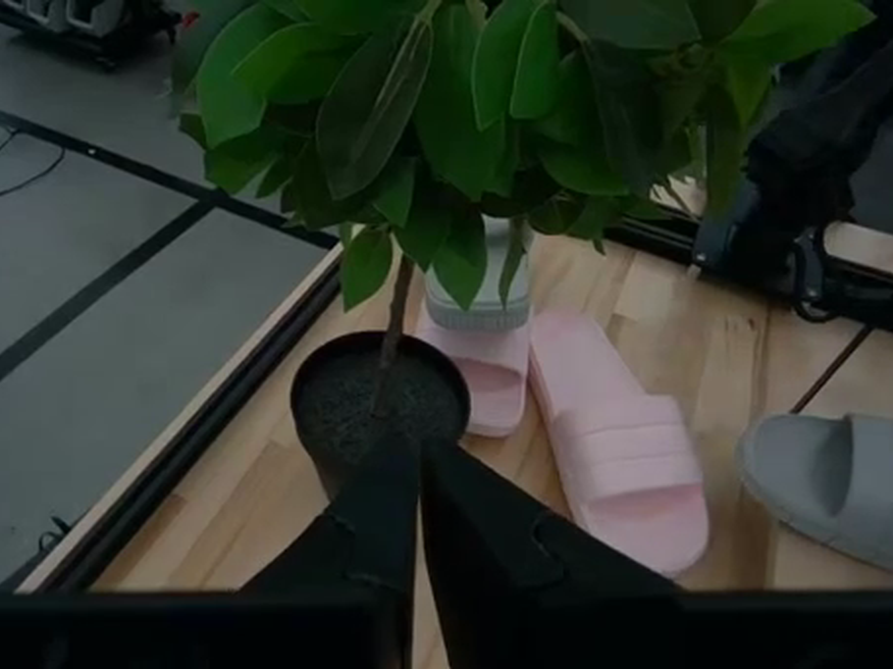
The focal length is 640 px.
Input: Quick one: is the top grey slide at (868, 479) leftward of the tool tip? Yes or no?
Output: no
Input: Still short of the top grey slide at (868, 479) after the jaws advance 42 centimetres straight ahead? Yes or no?
Output: no
